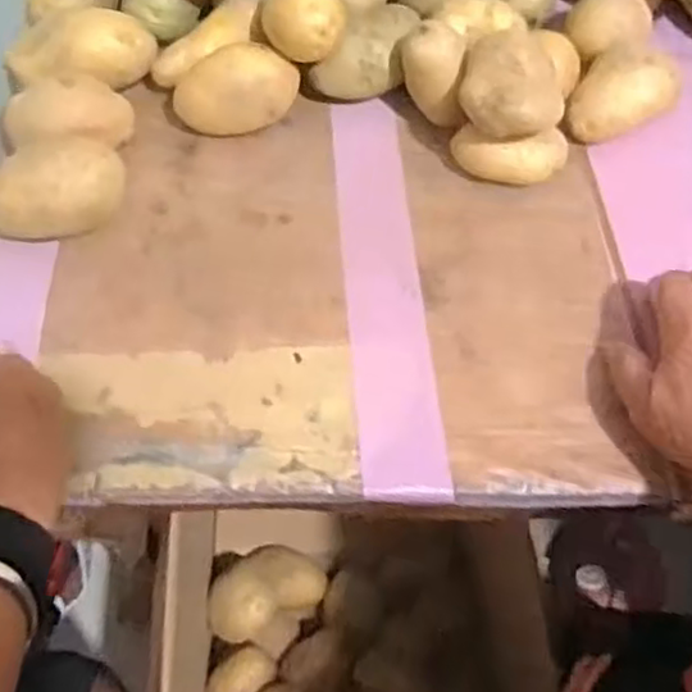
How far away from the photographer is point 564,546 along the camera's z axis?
35.97 inches

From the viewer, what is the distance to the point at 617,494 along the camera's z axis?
44.7cm

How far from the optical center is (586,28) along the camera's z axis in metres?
0.563

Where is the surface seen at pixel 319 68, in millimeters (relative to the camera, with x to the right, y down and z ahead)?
(-19, -196, 542)

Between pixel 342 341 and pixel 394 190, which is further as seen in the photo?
pixel 394 190

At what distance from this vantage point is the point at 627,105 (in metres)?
0.527

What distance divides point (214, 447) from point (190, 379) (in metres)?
0.045

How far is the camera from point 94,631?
872 mm

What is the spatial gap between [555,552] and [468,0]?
592 mm

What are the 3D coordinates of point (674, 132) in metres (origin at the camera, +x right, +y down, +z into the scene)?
(0.222, -0.149, 0.556)

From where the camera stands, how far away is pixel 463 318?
492 mm

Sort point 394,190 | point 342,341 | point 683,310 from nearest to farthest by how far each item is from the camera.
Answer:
point 683,310
point 342,341
point 394,190

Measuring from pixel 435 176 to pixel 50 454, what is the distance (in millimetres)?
296

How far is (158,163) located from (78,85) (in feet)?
0.248

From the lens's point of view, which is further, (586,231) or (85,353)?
(586,231)

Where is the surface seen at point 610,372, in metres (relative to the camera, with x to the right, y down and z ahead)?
(0.138, 0.009, 0.458)

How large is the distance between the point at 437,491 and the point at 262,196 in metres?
0.218

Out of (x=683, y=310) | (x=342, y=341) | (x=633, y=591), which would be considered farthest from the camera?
(x=633, y=591)

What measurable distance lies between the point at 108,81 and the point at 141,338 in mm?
196

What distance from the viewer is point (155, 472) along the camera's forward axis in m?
0.444

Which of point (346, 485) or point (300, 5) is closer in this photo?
point (346, 485)

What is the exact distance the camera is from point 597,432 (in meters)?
0.459

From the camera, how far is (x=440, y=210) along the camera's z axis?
0.526 meters
